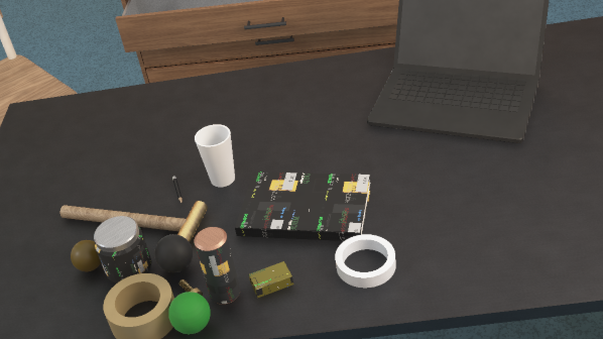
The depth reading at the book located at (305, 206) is one hundred forty-three centimetres.
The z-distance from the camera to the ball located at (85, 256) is one hundred thirty-six centimetres.
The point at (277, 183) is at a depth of one hundred forty-nine centimetres.
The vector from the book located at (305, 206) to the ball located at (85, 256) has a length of forty centimetres.
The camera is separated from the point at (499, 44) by one hundred sixty-seven centimetres.
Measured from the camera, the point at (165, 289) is one hundred twenty-eight centimetres away.
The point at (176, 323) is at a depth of one hundred twenty-two centimetres.
